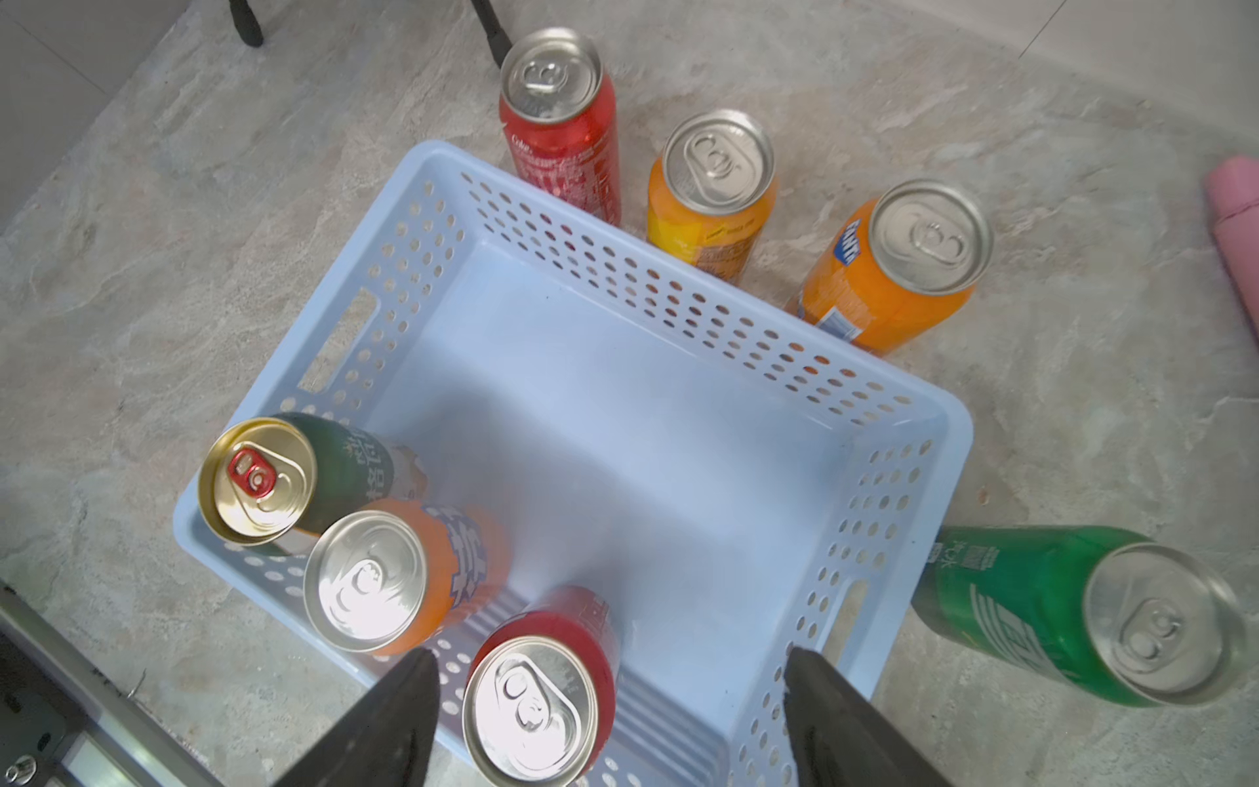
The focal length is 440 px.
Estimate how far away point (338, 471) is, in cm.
21.3
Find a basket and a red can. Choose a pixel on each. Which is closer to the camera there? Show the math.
Basket: at (710, 465), depth ≈ 30.0 cm
Red can: at (557, 102), depth ≈ 23.6 cm
Comparison: 23.6 < 30.0
Closer: red can
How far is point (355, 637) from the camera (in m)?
0.189
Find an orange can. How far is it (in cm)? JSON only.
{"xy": [898, 271], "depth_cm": 20.2}
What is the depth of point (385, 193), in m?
0.267
